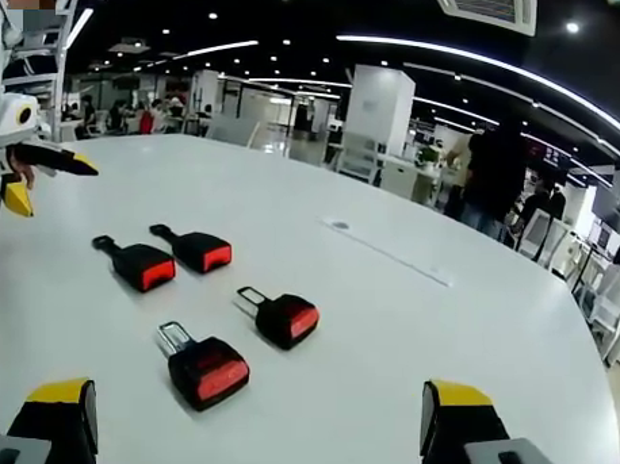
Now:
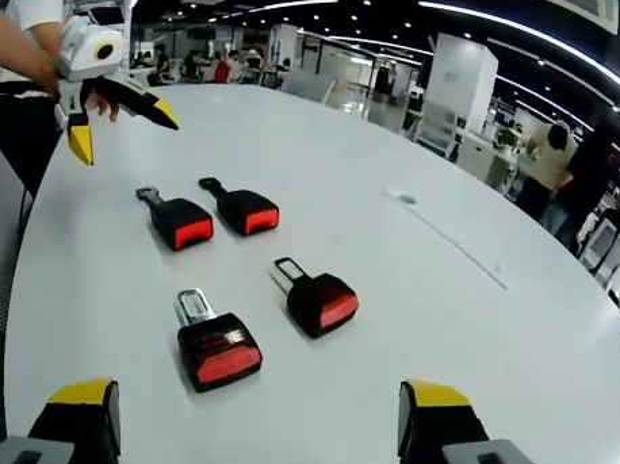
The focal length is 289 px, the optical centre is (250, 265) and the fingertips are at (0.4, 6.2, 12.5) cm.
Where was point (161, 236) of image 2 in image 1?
[126, 280]
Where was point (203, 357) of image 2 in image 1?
[199, 377]
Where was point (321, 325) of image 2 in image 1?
[292, 336]
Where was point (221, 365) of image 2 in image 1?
[216, 381]
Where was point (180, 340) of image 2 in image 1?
[171, 367]
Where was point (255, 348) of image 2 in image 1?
[242, 362]
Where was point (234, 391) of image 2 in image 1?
[230, 405]
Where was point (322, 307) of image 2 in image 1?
[290, 321]
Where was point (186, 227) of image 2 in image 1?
[151, 269]
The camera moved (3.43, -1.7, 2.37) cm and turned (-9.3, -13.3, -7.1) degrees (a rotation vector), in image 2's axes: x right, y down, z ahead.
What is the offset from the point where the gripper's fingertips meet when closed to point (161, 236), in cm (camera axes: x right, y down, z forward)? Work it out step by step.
Match in image 1: (126, 280)
Lens distortion: too large to triangulate
Depth by eye ~ 32.1 cm
Right of the camera ~ -10.2 cm
Down from the camera ~ -3.5 cm
Offset = (right, down, depth) - fingertips = (-10.2, -3.5, 32.1) - (0.4, 6.2, 12.5) = (-10.6, -9.7, 19.6) cm
Between the fingers? no
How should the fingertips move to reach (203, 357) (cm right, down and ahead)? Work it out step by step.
Match in image 1: (199, 377)
Lens distortion: small
With the camera's turn undone = (199, 377) rotated by (9.3, 13.3, 7.1) degrees = (258, 322)
Shift in x = 258 - 203 = 55 px
Pixels from centre = 258 - 250 = 8 px
Depth = (focal length * move right - pixels from centre * move ahead) / shift = (289 * 3.43 - 8 * 2.37) / 55 = (991.27 - 18.96) / 55 = 972.31 / 55 = 17.7 cm
Right of the camera ~ -3.0 cm
Down from the camera ~ 5.9 cm
Offset = (right, down, depth) - fingertips = (-3.0, 5.9, 17.7) - (0.4, 6.2, 12.5) = (-3.4, -0.3, 5.2) cm
Between the fingers? no
